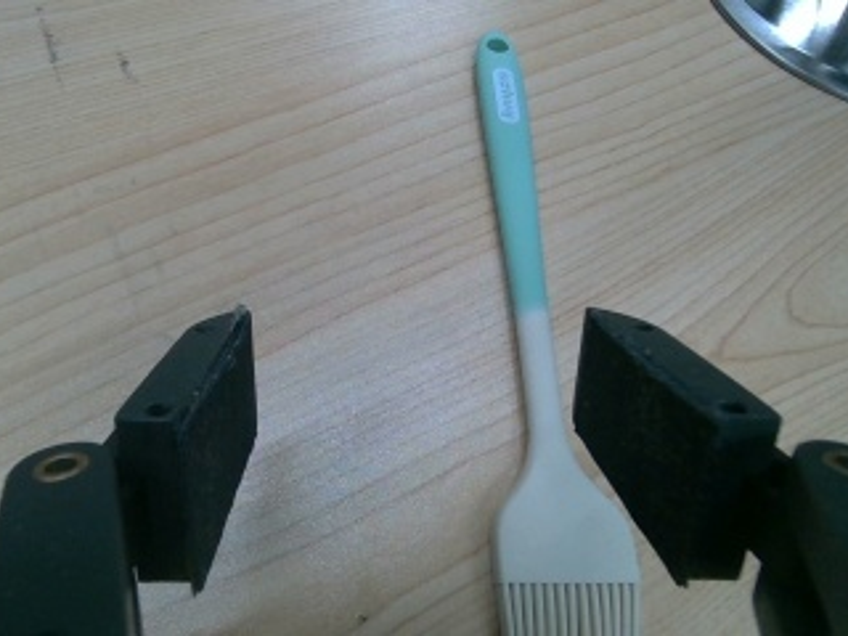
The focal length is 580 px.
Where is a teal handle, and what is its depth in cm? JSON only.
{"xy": [499, 83], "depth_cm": 18.4}
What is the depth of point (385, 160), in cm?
17.7
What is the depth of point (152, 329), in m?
0.149
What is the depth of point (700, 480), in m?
0.070
